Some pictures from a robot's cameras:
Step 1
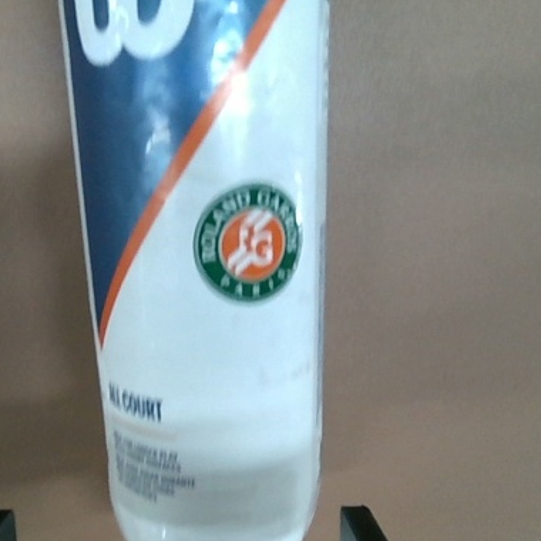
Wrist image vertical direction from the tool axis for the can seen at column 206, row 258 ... Up.
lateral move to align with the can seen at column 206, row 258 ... Right: 0.3 inches.
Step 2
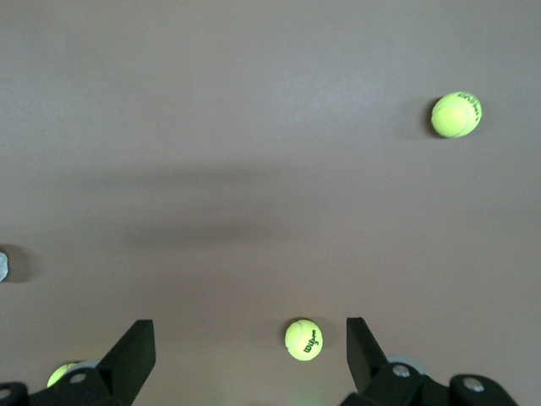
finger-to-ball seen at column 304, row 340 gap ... 17.6 inches.
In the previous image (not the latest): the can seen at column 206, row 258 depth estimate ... 5.4 inches.
